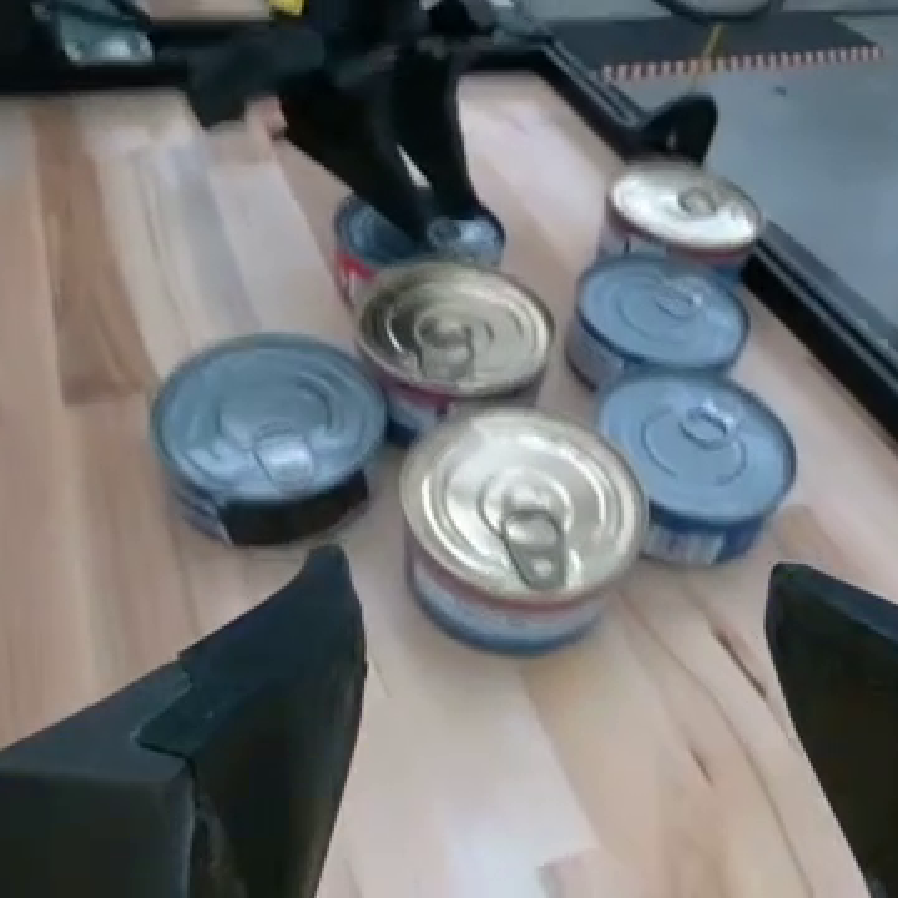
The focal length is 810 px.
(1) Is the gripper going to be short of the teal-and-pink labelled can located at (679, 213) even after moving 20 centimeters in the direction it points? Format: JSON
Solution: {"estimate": true}
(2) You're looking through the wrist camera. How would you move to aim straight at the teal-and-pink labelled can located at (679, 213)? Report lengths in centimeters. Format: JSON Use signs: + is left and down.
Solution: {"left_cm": -8.5, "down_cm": -2.3}
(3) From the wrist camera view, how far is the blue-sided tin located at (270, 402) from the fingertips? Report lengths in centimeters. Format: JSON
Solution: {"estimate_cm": 22.7}
